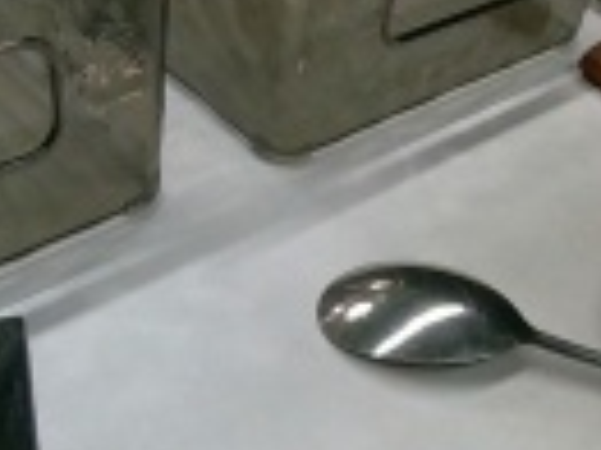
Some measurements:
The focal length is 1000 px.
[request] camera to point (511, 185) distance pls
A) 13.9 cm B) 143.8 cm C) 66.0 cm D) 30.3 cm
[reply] D
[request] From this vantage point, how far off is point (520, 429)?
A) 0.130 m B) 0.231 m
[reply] B
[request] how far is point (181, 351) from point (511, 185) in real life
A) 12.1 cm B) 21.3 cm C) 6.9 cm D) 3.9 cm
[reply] A
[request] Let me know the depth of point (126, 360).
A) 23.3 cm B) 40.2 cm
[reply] A
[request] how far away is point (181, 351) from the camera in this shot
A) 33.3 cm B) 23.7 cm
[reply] B
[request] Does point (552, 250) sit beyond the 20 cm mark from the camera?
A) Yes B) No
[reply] A
